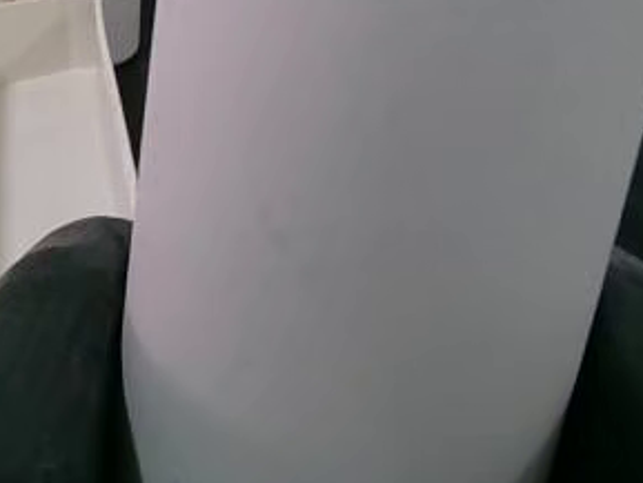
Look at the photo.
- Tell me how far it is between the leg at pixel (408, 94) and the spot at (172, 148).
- 0.017 m
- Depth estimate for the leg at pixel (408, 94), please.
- 0.055 m
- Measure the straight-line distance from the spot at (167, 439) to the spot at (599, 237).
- 0.033 m
